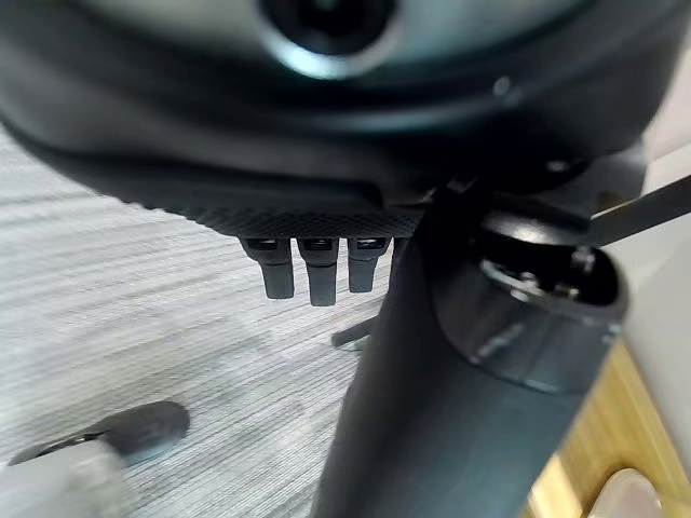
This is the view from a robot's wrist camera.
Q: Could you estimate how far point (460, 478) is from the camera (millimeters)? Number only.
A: 61
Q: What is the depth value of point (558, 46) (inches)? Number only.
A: 1.7
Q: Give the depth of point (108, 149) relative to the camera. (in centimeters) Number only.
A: 5.1
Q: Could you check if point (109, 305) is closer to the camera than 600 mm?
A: Yes
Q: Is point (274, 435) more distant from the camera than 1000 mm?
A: No
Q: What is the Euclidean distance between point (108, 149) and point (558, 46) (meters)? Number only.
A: 0.066
